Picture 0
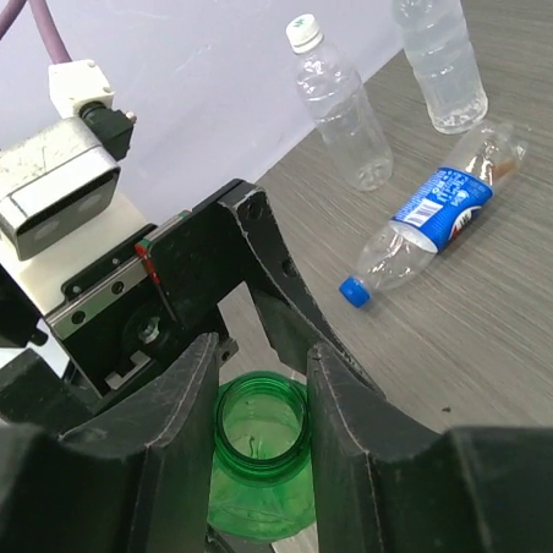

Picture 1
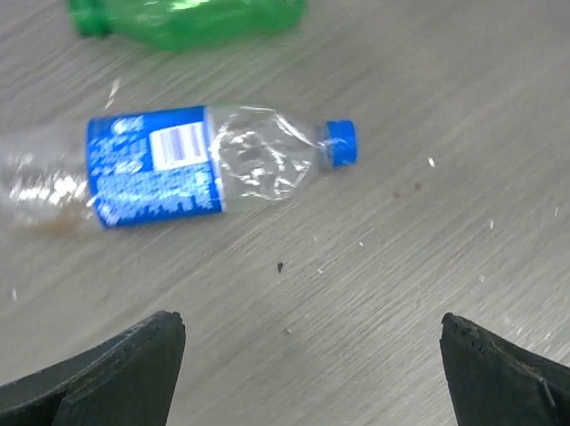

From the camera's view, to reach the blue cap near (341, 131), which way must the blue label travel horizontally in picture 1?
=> Right.
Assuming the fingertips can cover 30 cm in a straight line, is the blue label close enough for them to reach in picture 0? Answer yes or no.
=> No.
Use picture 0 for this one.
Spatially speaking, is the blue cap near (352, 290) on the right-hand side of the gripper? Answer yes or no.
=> Yes.
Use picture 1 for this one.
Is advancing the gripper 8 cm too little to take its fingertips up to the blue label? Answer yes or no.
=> Yes.
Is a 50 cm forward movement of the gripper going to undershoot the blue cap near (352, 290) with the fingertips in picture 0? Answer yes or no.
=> No.
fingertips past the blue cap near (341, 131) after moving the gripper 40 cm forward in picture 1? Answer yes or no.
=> Yes.
